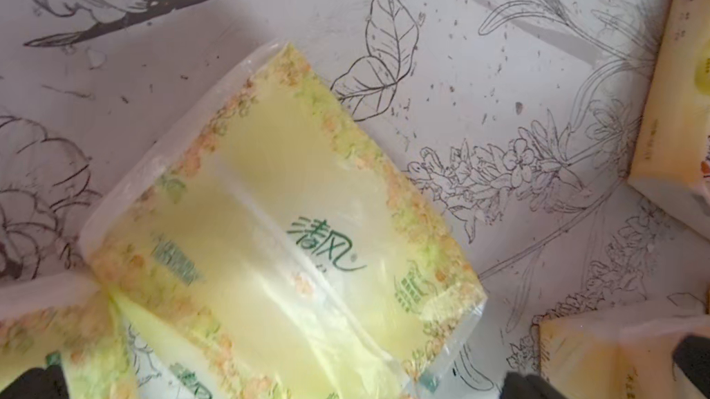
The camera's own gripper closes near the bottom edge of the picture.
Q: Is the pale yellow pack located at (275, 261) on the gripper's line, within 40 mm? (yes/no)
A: yes
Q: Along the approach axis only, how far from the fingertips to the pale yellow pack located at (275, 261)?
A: 63 mm
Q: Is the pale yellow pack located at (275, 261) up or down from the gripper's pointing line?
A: down
